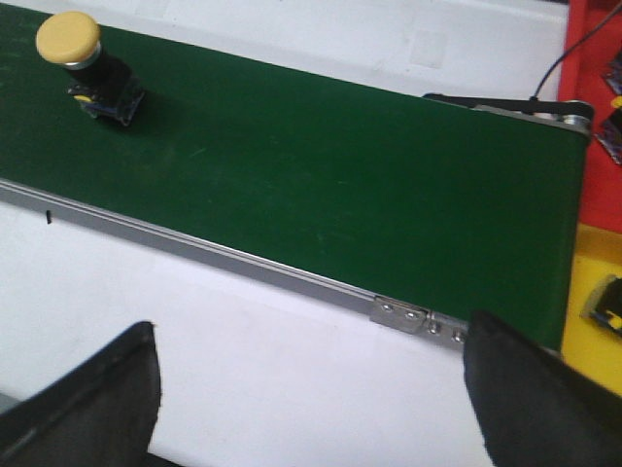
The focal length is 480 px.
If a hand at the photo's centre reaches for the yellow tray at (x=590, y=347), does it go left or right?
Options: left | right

right

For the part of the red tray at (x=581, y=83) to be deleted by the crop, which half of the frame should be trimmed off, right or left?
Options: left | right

right

